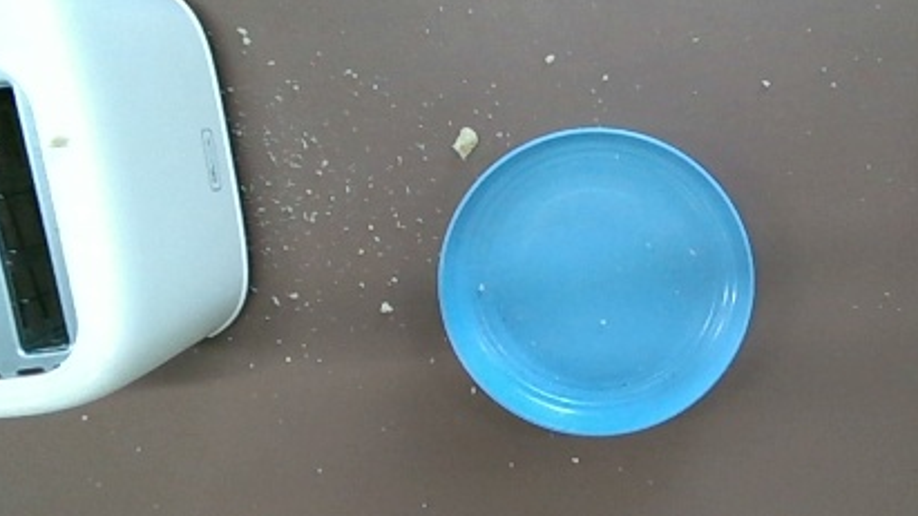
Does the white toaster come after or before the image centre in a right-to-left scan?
After
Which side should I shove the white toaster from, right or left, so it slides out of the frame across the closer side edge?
Right
